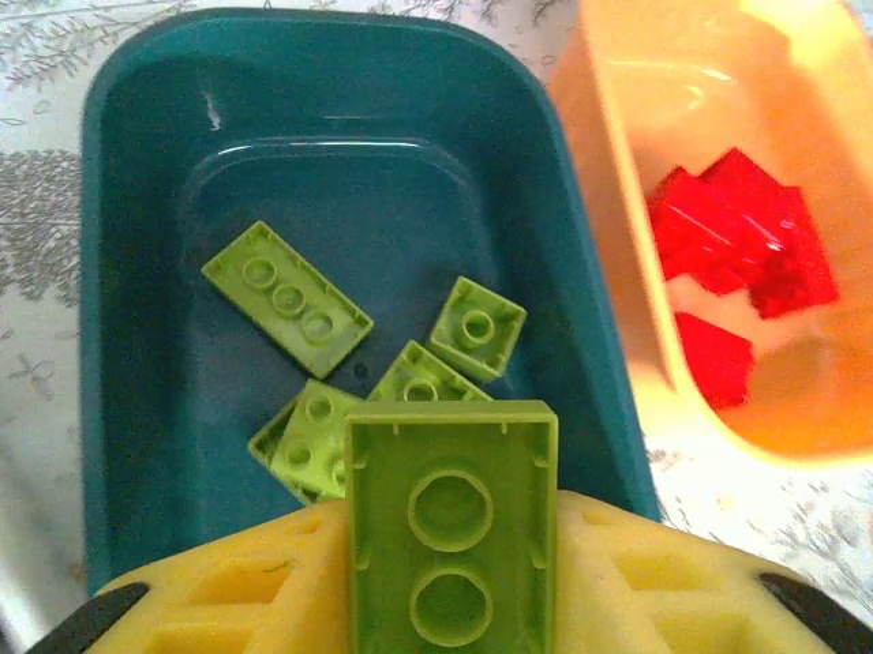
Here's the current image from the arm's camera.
Is it true that the part of the orange tray located at x=662, y=85 is anywhere but the left half of the image?
yes
Does moving the green brick located at x=259, y=273 to the image centre require decreasing its x-coordinate?
no
